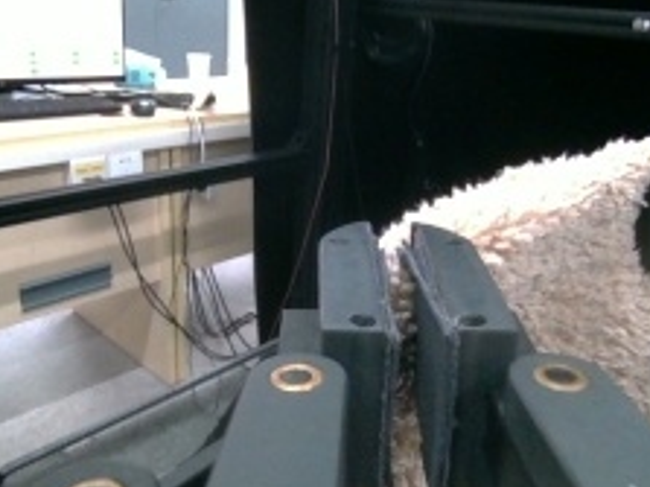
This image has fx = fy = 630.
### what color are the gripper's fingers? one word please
gray

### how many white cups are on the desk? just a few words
one cup

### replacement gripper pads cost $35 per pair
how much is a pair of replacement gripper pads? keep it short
$35

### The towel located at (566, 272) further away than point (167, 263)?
no

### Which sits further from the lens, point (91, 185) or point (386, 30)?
point (386, 30)

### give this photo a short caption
gripper beside fluffy material, desk behind

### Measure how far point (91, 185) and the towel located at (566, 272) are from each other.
1.01 m

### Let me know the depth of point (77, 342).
1.93 m

